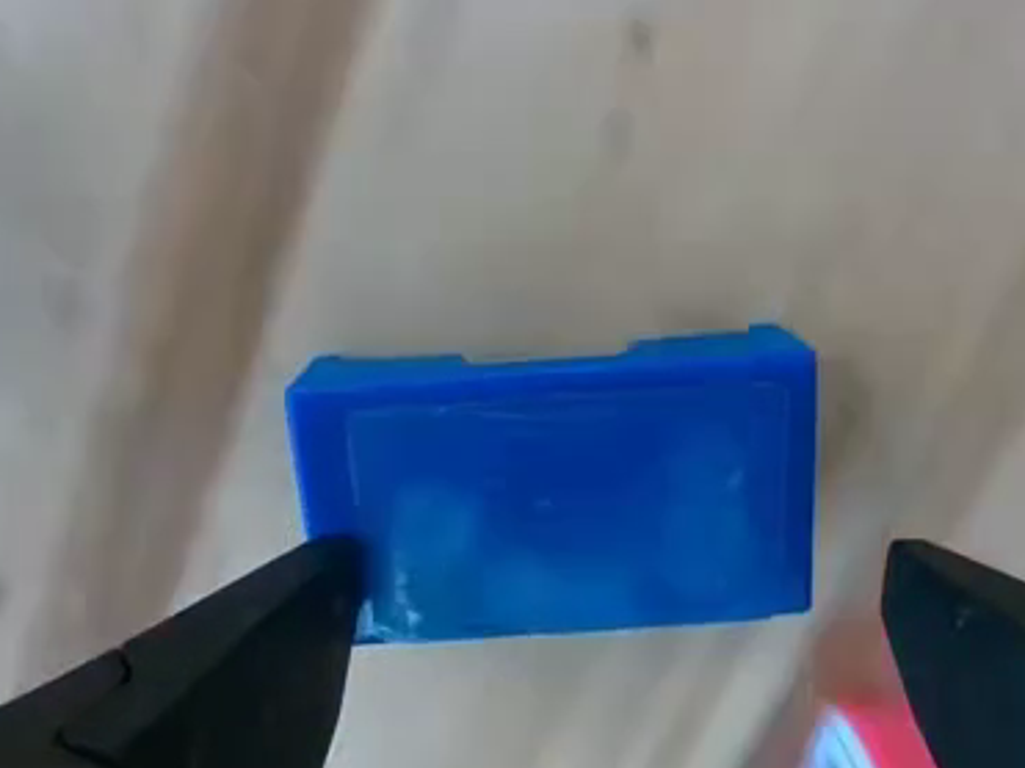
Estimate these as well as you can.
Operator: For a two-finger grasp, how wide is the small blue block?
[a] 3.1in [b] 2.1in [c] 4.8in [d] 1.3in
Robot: [d] 1.3in
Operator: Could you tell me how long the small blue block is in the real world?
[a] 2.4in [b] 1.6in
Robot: [a] 2.4in
